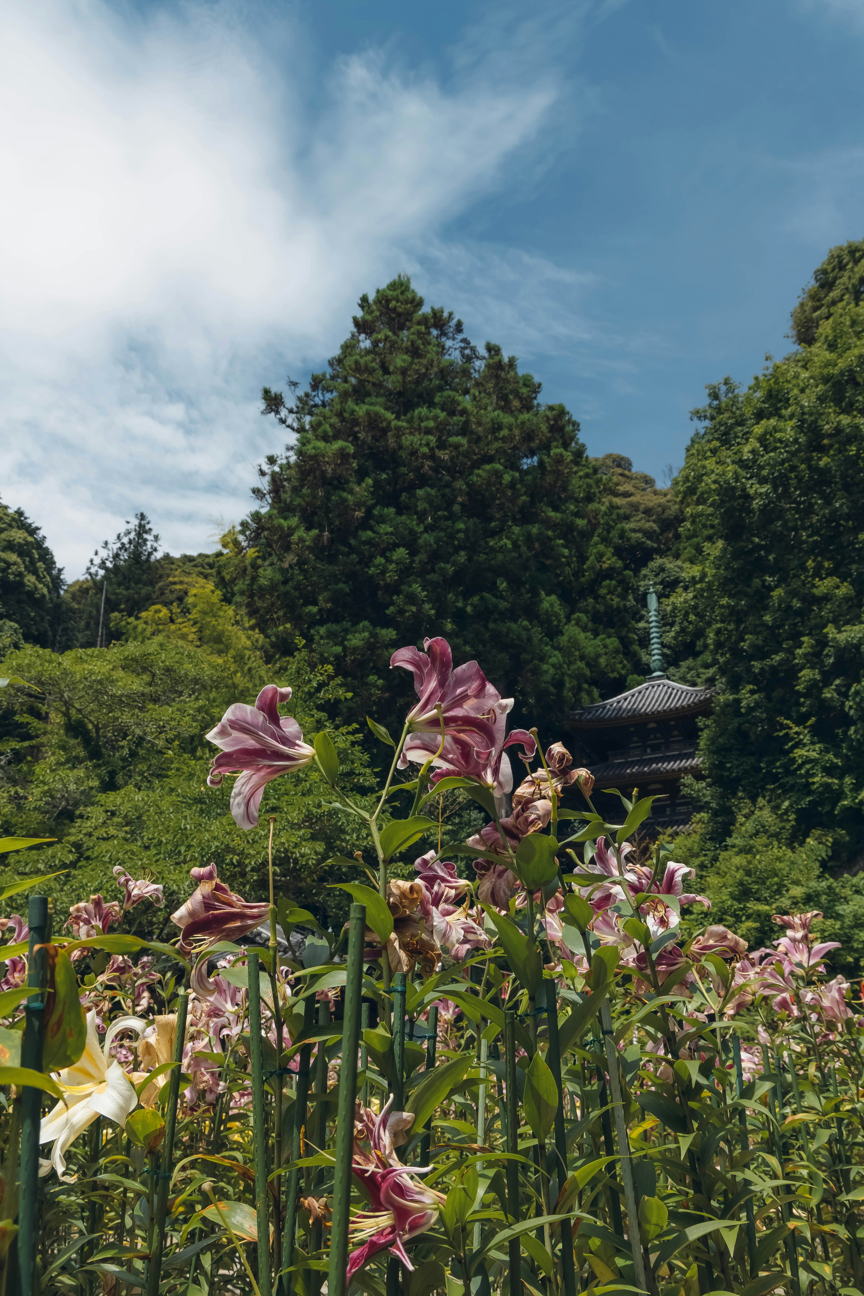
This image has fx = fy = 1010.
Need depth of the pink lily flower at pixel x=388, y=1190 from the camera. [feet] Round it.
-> 4 ft.
